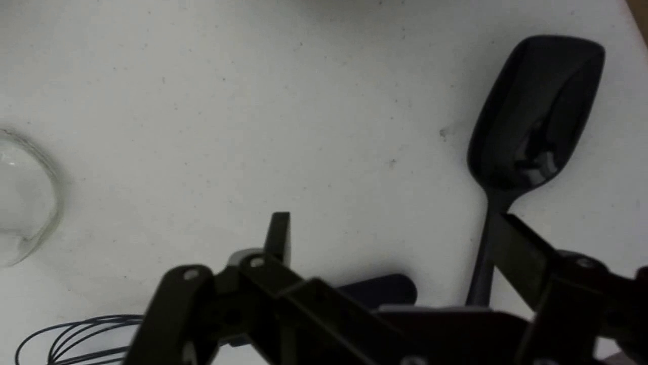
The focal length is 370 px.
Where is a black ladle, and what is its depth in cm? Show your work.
Location: (532, 119)
Opposite edges: (469, 146), (547, 181)
Apparent size = sqrt((547 - 469)^2 + (181 - 146)^2) = 85 px
Real size: about 4.3 cm
Distance = focal length * real size / apparent size = 370 * 4.3 / 85 = 18.7 cm
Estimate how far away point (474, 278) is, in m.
0.238
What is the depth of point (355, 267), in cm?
24.3
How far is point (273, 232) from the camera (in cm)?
13.6
